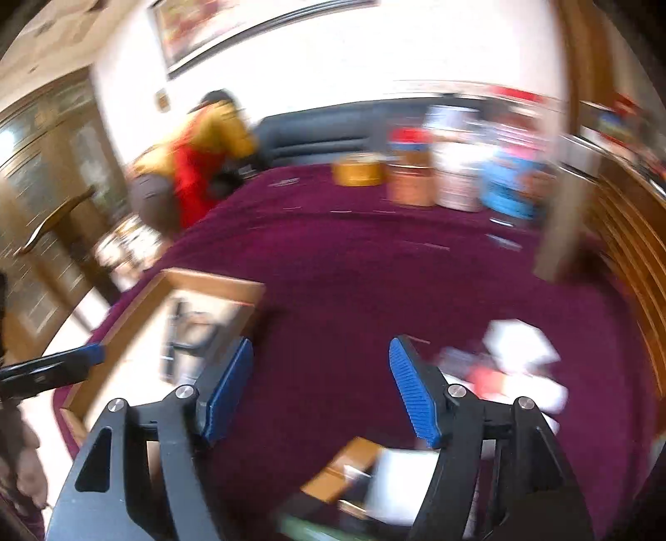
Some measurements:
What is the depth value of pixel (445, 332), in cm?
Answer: 23.7 cm
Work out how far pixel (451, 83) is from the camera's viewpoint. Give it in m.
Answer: 1.051 m
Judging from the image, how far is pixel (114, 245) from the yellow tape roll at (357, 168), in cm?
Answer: 249.2 cm
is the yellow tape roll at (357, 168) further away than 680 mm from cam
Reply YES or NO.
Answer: NO
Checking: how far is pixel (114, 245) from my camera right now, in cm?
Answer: 189.8 cm
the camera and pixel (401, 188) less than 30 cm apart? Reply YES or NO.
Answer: NO
